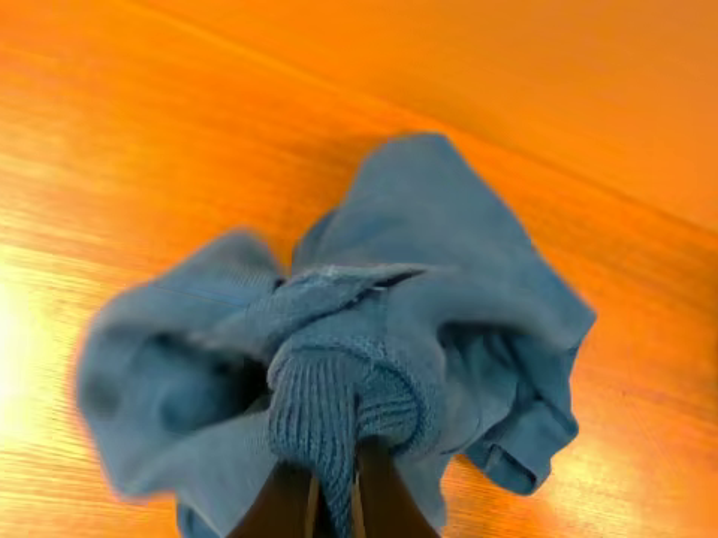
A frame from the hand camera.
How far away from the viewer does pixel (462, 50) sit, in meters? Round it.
0.43

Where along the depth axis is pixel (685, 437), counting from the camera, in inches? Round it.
20

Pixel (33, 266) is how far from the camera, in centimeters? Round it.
34

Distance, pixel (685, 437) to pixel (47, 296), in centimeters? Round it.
60

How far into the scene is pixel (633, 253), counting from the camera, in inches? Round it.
22

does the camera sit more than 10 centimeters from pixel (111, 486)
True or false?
true

